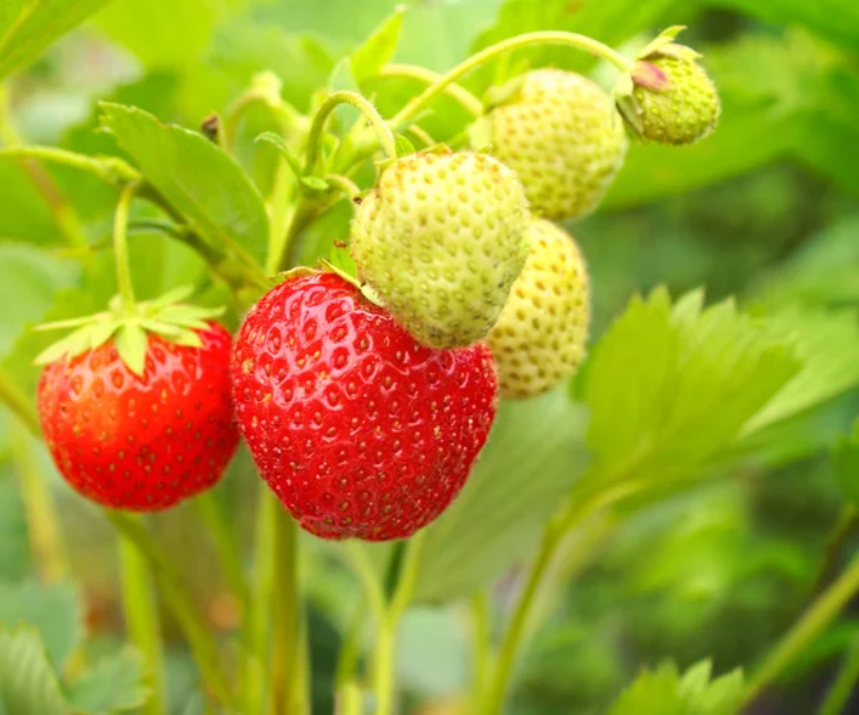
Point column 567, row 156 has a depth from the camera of 0.242 m.
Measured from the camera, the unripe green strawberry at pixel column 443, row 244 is 0.189 m away.
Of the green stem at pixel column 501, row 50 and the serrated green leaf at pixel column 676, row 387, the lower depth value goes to the green stem.
